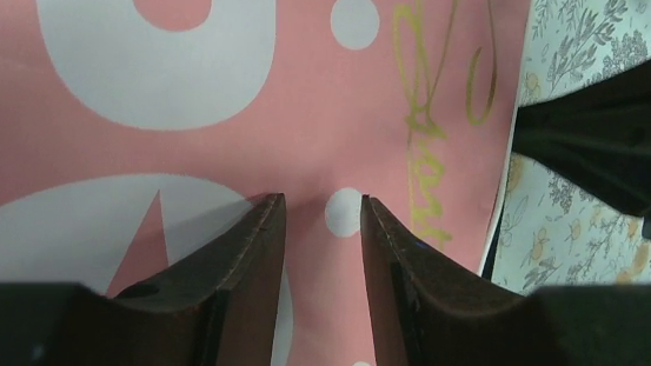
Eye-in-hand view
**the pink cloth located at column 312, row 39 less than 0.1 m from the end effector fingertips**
Yes.

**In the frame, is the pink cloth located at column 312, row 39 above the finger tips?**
Yes.

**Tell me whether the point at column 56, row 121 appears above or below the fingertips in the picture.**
Above.

